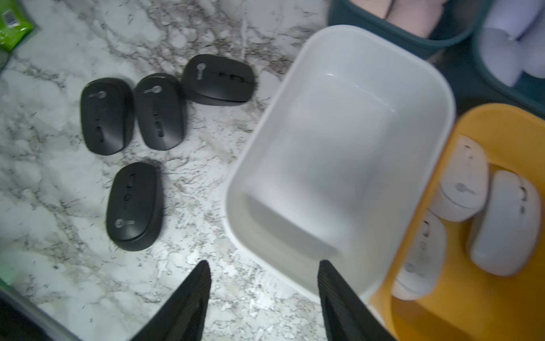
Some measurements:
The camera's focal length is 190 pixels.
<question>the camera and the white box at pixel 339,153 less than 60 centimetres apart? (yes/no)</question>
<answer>yes</answer>
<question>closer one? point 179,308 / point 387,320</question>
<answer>point 179,308</answer>
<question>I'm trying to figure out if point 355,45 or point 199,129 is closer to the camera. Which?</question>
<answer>point 355,45</answer>
